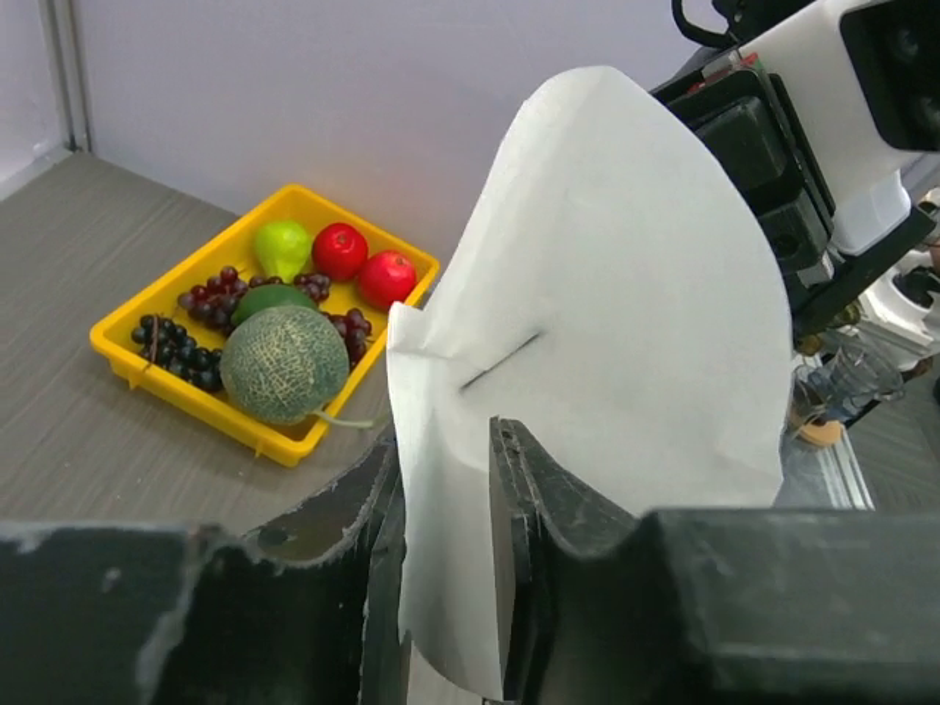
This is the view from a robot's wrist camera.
What's the approach distance from the fingertips to the paper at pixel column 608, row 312? In centimetres, please. Answer in JSON.
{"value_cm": 4.1}
Left or right: which way must the jaws travel to line up with the paper? Answer in JSON.
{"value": "right"}
